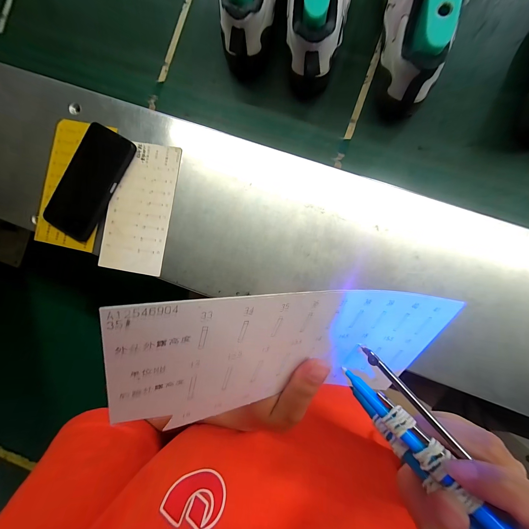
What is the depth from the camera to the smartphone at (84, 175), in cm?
36.3
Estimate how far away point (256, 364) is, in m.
0.133
